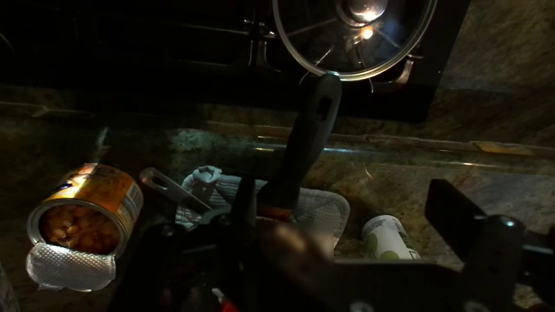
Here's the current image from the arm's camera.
Would you say the stovetop seen at (165,47) sits under 200 millimetres away from the camera?
Answer:
no
Camera distance of the point at (515,46)? Use mm.
Answer:
487 millimetres
Out of the point at (464,173) and the point at (467,79), which one is the farther away?
Answer:
the point at (467,79)
Verify: the point at (367,17) has smaller depth from the camera than the point at (432,51).
Answer:
yes
How far is the point at (402,177) from me, looking through this camera? Use mm.
Answer:
378 millimetres
What's the z-distance of the point at (6,169) from the camera? Use mm.
Answer:
324 millimetres
